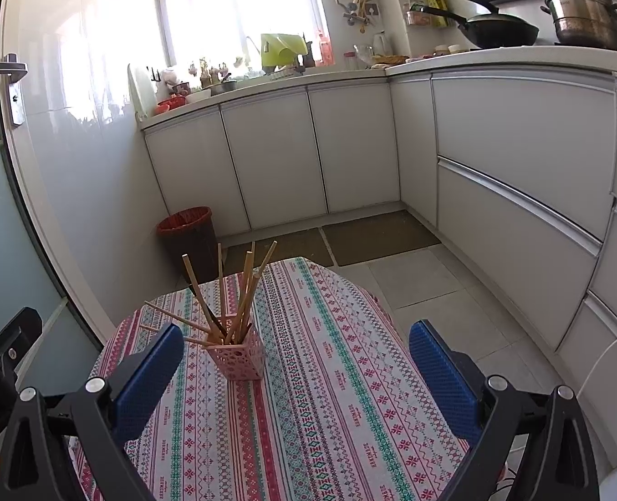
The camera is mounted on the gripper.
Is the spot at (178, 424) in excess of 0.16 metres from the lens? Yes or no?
yes

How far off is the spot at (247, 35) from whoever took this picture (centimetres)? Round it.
142

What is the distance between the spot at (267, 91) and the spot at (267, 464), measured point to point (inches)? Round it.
50

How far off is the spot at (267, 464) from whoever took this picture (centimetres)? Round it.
30

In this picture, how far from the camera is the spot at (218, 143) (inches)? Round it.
46

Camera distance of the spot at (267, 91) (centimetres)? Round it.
109

